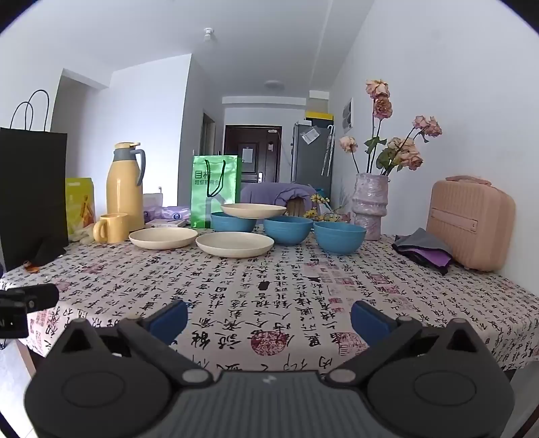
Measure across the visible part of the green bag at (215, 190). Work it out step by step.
Real span: about 18.9 cm
Opposite edges: (191, 190), (240, 192)
Apparent span = sqrt((240 - 191)^2 + (192 - 190)^2) = 49 px
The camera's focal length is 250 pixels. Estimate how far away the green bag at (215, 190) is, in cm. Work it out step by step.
Depth = focal length * real span / apparent span = 250 * 18.9 / 49 = 96.4 cm
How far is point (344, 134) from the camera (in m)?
2.70
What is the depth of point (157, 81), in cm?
272.4
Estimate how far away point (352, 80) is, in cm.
221.4
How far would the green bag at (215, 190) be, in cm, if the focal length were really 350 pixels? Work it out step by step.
Depth = focal length * real span / apparent span = 350 * 18.9 / 49 = 135.0 cm
